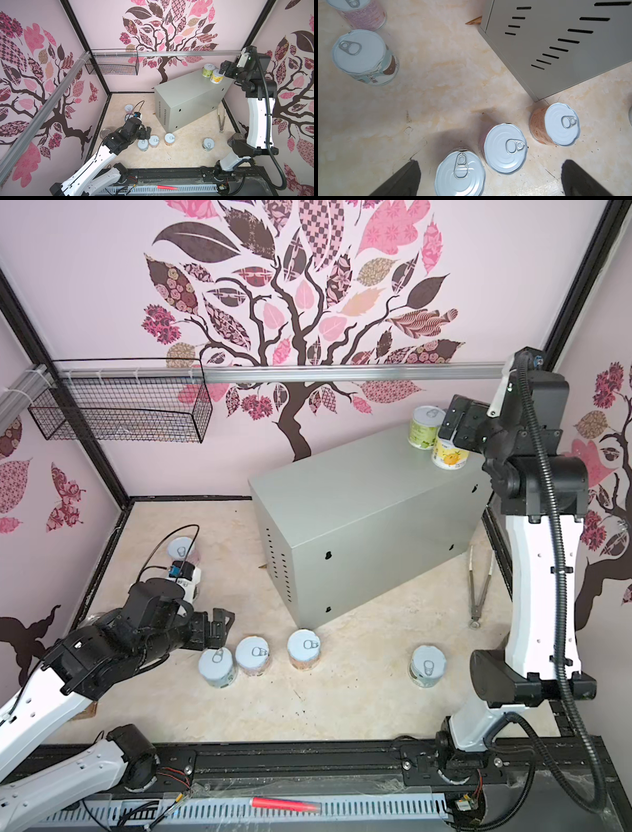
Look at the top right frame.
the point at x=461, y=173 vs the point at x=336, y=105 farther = the point at x=336, y=105
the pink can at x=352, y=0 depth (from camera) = 27.3 centimeters
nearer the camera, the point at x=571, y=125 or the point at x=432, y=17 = the point at x=571, y=125
